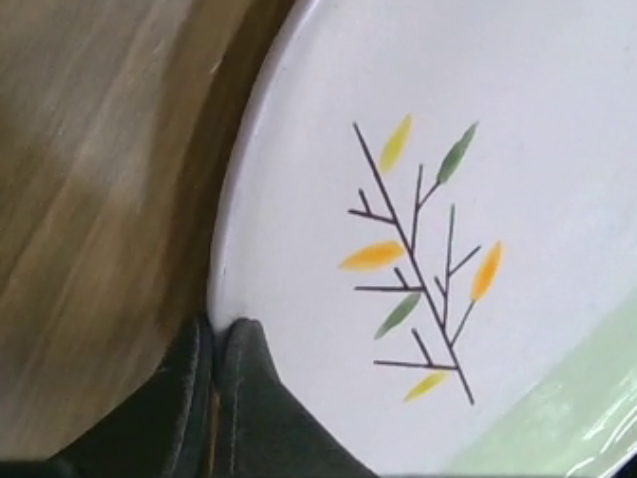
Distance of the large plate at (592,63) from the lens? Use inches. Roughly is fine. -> 7 inches
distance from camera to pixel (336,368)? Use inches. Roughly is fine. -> 7 inches
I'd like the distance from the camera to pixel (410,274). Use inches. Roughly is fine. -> 7 inches
